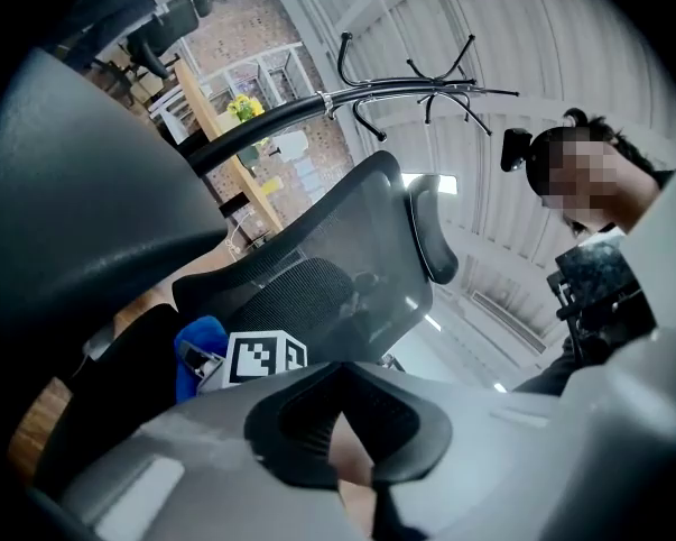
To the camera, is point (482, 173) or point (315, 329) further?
point (482, 173)

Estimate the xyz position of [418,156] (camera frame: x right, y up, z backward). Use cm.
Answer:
(107.1, 152.1, -189.5)

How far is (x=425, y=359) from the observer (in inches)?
124.60

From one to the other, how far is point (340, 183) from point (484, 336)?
3.042m

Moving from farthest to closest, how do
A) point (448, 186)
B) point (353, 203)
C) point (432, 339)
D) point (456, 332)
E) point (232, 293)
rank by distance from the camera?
point (432, 339) → point (456, 332) → point (448, 186) → point (353, 203) → point (232, 293)

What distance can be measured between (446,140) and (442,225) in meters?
1.165

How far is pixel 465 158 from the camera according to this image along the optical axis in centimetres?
147.5

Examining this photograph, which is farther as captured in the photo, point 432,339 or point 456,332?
point 432,339

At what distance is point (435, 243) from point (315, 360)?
46.7 cm

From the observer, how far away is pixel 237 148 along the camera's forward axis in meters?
0.243

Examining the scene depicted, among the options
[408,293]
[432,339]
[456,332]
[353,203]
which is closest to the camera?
[353,203]

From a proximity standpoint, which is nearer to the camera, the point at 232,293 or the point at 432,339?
the point at 232,293

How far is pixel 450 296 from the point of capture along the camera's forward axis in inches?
99.12

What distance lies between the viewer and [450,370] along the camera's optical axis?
278.6 centimetres

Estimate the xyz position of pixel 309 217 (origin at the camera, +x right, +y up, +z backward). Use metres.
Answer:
(-0.046, 0.088, -0.269)

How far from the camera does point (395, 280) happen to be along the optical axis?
420mm

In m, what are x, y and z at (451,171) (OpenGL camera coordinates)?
(1.419, 1.256, -1.729)

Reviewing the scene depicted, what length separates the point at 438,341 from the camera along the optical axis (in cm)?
322.4

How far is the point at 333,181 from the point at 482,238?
7.799ft

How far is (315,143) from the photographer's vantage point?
2.268 m

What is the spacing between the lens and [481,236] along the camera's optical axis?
1.798 metres

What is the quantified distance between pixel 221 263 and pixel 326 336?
1.495 metres

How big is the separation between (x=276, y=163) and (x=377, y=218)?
2.526 m
